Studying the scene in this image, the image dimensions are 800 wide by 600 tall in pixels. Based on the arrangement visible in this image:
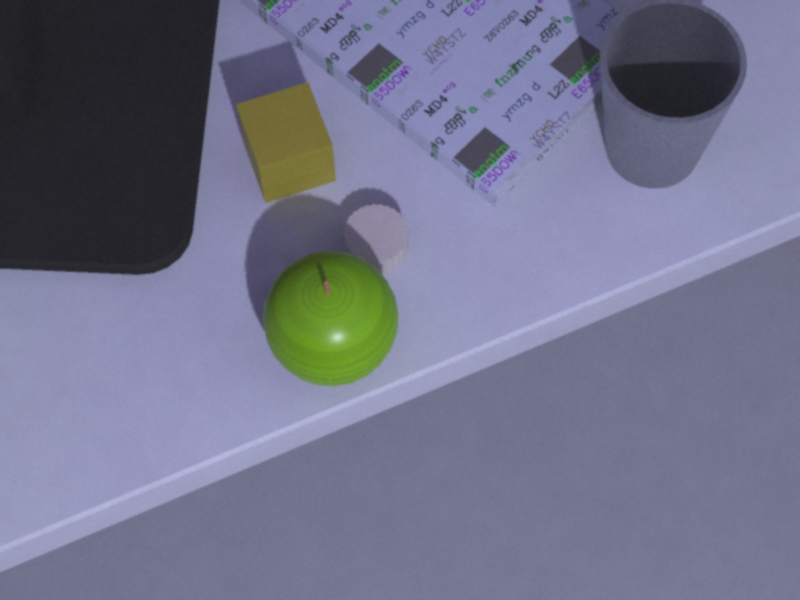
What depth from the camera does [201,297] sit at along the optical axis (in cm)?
89.0

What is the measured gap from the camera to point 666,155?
868 millimetres

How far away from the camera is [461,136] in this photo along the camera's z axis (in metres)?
0.910

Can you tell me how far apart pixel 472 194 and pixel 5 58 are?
0.797ft

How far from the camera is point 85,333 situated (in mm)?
882

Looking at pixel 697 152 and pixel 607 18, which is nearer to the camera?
pixel 697 152

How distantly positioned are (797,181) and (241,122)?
0.286 m

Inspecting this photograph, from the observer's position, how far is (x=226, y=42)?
3.121ft

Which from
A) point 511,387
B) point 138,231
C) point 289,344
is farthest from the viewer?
point 511,387

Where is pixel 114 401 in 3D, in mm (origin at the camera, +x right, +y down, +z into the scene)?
(-140, 50, 867)

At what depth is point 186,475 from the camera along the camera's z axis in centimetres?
85.5

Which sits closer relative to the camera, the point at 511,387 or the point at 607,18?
the point at 607,18

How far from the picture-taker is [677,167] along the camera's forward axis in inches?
34.89

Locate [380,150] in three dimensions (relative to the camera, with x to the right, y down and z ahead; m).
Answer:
(-0.010, -0.078, 0.923)

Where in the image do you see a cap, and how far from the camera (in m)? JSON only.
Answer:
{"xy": [377, 237], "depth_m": 0.885}

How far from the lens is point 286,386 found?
34.23 inches

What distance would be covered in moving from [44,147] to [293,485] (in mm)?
680

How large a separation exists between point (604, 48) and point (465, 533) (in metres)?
0.751
